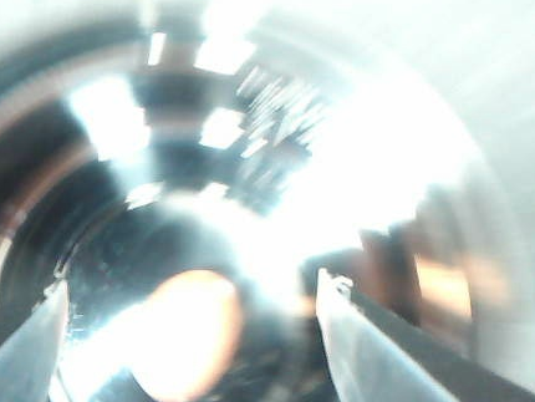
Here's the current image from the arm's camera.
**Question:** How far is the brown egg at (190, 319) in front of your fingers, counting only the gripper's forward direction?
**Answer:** Approximately 4 inches.

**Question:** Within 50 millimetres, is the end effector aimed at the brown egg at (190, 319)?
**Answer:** No.

